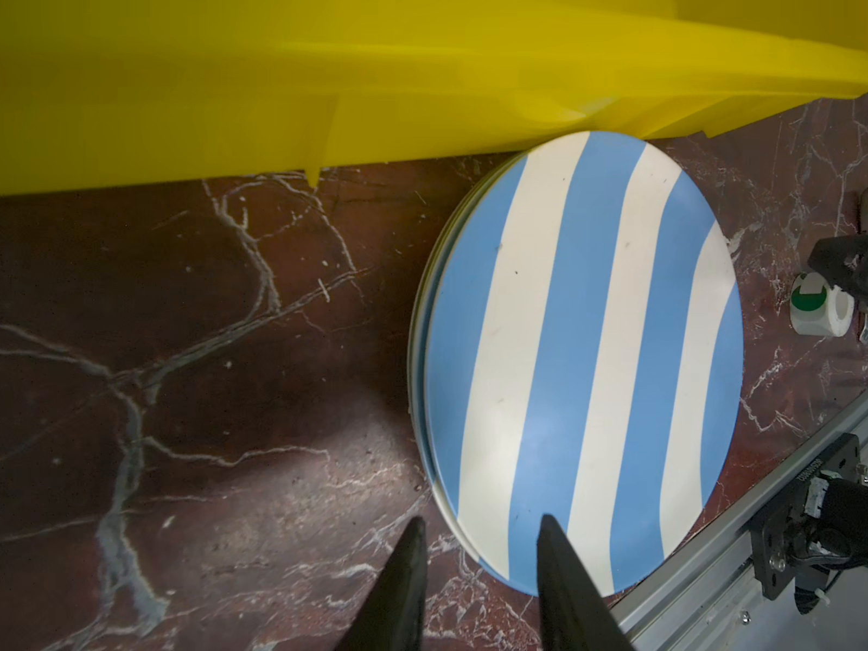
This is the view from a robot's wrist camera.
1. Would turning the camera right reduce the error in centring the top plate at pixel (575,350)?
Yes
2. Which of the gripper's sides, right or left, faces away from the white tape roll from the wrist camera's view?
Left
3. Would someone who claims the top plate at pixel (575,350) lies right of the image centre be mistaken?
No
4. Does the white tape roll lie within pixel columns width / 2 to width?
Yes
